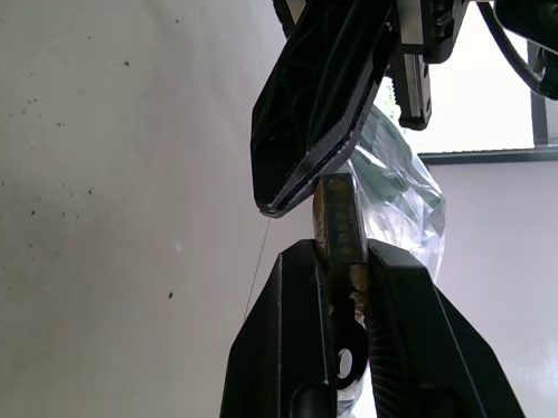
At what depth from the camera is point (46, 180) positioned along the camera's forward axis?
16.2 cm

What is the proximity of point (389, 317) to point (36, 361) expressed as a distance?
0.141 meters

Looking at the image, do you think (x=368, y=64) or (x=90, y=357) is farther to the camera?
(x=90, y=357)

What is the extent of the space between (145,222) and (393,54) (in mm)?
143

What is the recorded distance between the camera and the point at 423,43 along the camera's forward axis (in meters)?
0.129

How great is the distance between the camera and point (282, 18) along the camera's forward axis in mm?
142

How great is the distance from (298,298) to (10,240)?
12.0cm

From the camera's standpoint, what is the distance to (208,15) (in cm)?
30.0

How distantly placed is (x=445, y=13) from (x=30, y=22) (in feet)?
0.462

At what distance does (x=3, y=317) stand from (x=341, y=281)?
0.121m

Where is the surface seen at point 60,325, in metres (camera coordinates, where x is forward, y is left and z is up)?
(0.165, 0.084, -0.045)

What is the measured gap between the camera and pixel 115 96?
8.01 inches

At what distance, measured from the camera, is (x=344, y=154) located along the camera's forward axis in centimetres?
12.2

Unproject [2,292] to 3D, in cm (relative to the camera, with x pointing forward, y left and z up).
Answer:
(14.2, 9.2, -2.8)

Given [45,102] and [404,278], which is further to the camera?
[45,102]

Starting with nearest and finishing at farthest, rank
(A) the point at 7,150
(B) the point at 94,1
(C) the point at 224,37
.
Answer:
(A) the point at 7,150 → (B) the point at 94,1 → (C) the point at 224,37

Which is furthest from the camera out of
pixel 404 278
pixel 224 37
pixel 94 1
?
pixel 224 37

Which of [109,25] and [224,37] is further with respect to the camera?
[224,37]

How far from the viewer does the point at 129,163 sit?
21.0 centimetres

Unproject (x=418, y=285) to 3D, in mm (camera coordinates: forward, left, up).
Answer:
(72, -23, -13)

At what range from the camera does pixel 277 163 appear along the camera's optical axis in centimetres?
10.7

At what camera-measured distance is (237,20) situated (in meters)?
0.344
